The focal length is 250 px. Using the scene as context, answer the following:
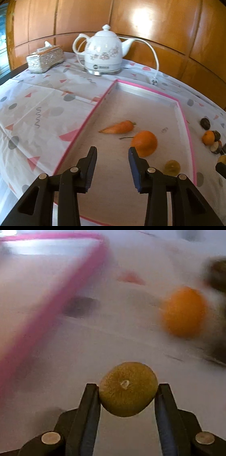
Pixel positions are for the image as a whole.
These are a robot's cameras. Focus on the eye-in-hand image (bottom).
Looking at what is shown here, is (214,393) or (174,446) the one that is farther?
(214,393)

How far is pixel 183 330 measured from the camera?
0.182 meters

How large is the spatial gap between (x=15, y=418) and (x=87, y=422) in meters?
0.097

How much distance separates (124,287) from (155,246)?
88mm

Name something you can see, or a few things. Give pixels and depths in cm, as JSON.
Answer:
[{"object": "tray", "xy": [51, 321], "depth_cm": 21.4}, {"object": "small yellow-green fruit", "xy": [128, 386], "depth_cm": 10.9}]

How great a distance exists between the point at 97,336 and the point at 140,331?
1.43 inches

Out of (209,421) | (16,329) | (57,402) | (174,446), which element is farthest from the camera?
(16,329)

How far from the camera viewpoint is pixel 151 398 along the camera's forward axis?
0.367 feet

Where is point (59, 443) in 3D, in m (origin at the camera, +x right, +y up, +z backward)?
(-0.018, -0.034, -0.078)

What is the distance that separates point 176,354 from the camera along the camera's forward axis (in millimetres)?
186

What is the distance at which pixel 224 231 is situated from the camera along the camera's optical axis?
0.271 metres

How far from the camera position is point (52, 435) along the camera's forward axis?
3.23 inches

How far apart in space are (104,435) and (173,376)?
64mm

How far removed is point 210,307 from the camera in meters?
0.216

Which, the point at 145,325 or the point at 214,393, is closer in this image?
the point at 214,393

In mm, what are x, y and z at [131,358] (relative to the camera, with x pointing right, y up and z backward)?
(14, -12, -188)

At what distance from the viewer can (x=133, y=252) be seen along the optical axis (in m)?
0.287

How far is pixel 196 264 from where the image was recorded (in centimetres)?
26.2
